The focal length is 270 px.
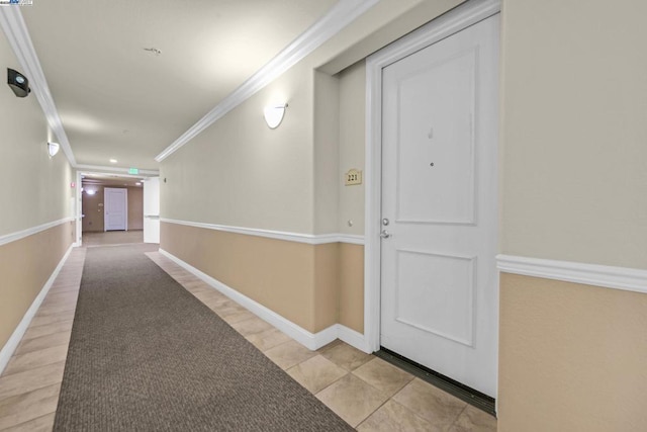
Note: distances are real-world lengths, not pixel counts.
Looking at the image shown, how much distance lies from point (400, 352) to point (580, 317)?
1242mm

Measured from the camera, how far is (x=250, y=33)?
2.14 meters

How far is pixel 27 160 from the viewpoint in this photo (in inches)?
105

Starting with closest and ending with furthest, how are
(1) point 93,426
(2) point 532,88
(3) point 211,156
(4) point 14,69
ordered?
(2) point 532,88, (1) point 93,426, (4) point 14,69, (3) point 211,156

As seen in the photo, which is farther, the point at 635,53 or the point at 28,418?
the point at 28,418

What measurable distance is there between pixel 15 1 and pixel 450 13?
2720mm

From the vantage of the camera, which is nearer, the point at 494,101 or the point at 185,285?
the point at 494,101

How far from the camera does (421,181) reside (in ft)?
6.10

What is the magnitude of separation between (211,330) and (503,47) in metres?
2.88

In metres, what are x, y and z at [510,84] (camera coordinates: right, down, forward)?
(0.82, -0.58, 1.19)

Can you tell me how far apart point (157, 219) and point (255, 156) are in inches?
293

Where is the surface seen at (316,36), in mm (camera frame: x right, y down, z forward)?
(-51, -1383, 2102)

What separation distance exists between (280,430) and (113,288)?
363 cm

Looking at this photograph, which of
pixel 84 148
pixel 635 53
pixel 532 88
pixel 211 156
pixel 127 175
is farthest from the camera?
pixel 127 175

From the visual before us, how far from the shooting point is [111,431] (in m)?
1.35

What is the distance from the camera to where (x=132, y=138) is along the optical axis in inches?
203

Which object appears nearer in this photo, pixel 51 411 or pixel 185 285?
pixel 51 411

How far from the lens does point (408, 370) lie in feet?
6.18

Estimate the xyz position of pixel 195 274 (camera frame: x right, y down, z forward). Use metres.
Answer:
(-2.12, 0.97, 4.52)

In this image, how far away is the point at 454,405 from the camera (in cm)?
155

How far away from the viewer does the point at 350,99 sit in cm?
226

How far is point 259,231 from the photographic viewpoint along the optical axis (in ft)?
9.36

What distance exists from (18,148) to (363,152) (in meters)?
2.95
